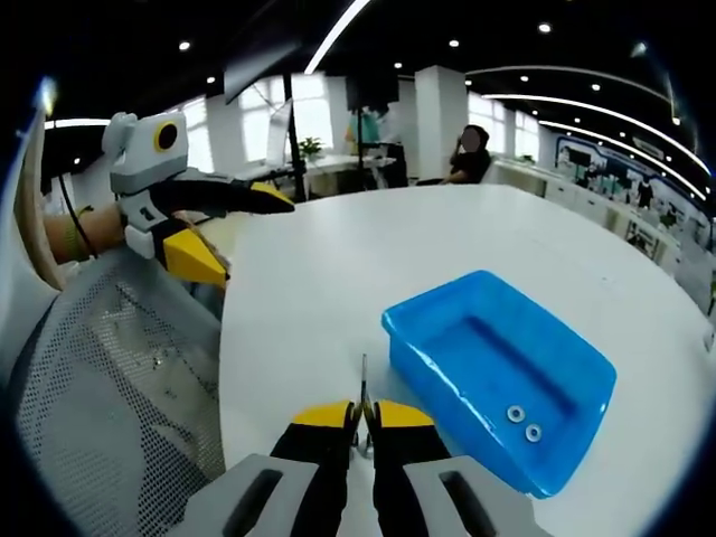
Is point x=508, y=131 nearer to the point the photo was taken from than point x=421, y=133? nope
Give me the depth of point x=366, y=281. approx. 0.31 m
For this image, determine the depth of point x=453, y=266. approx. 0.32 m
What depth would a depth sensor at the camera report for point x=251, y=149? approx. 3.21 m
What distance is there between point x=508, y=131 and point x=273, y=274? approx. 6.52 m
